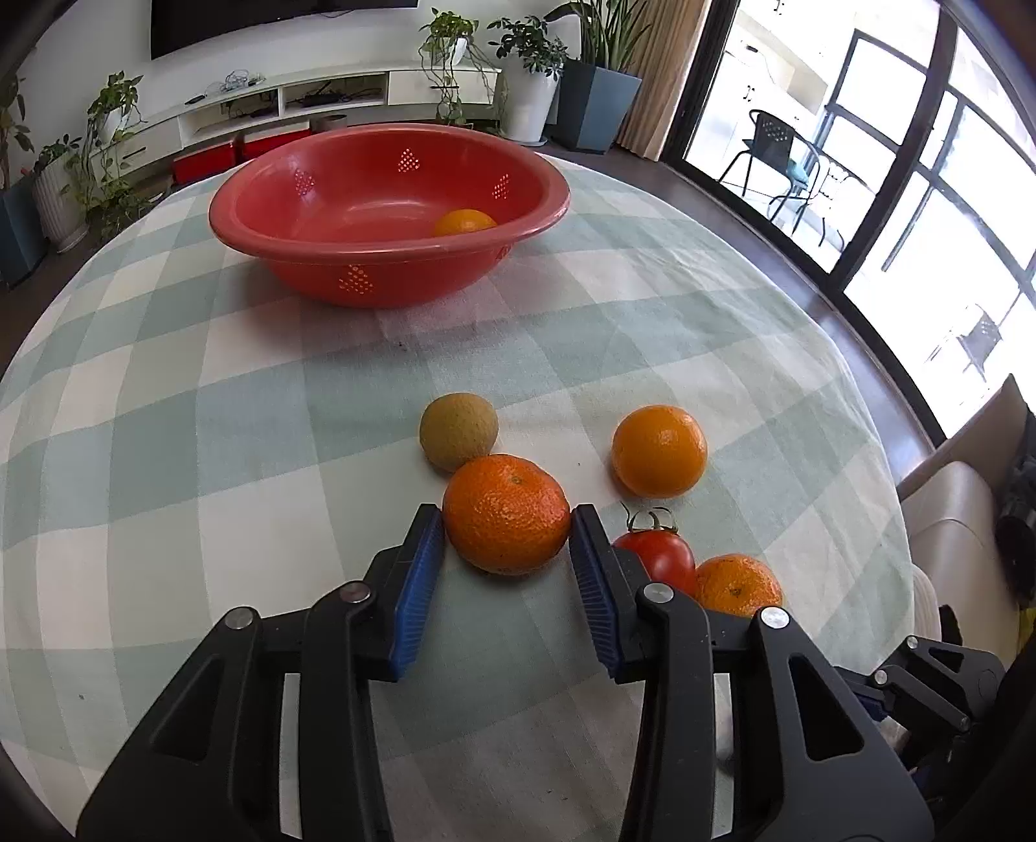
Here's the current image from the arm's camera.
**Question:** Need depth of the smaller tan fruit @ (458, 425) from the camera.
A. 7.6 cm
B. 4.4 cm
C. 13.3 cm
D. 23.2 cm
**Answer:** C. 13.3 cm

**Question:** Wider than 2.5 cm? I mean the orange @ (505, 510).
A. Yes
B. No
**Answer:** A. Yes

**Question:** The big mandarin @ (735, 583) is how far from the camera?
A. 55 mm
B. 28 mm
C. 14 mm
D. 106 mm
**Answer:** D. 106 mm

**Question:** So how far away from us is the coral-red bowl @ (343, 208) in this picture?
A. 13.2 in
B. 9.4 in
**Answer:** B. 9.4 in

